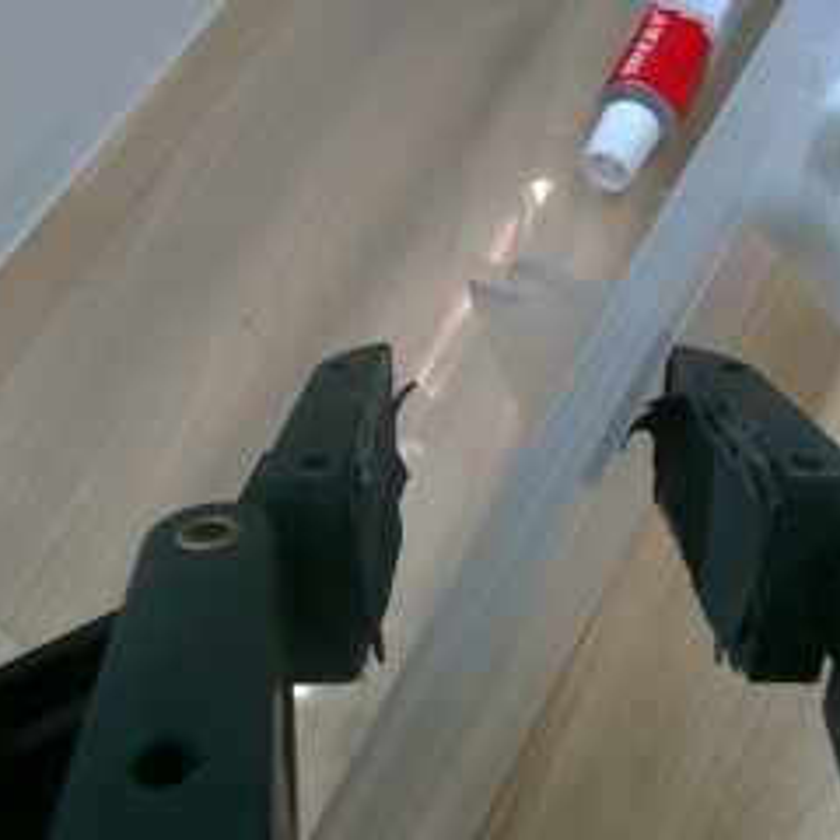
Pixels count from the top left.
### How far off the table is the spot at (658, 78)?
Its height is 20 mm.

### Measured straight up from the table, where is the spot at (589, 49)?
It's 0 mm up.

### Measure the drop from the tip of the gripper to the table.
The tips are 60 mm up.

